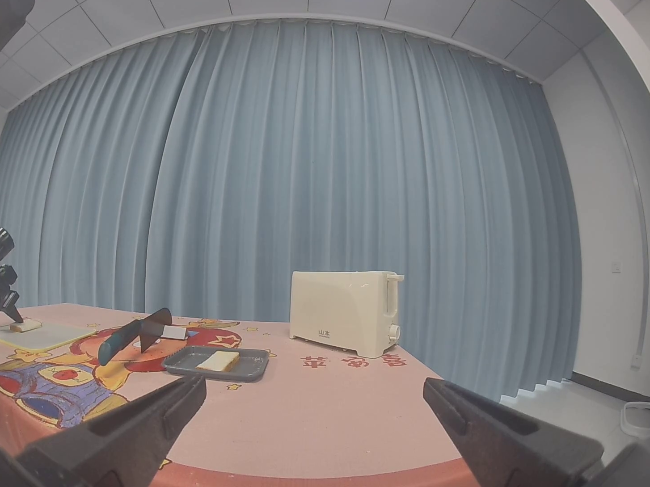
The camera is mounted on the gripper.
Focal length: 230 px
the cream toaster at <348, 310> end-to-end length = 0.238 metres
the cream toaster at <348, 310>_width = 0.150 metres
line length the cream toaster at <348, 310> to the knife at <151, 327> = 0.386 metres
